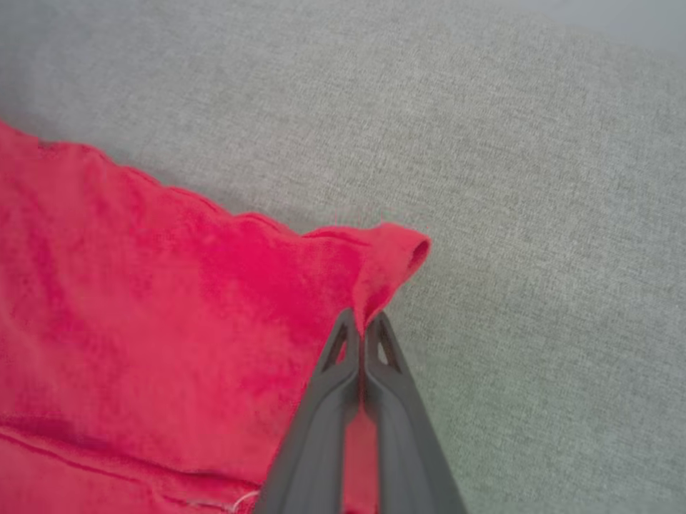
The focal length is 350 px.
Would you say pixel (114,253) or pixel (309,412) is farther from the camera?
Pixel (114,253)
Give me the range from the camera to pixel (679,159).
0.173 m
is pixel (627,453) nearer to camera compared to pixel (552,62)
(Y/N)
Y
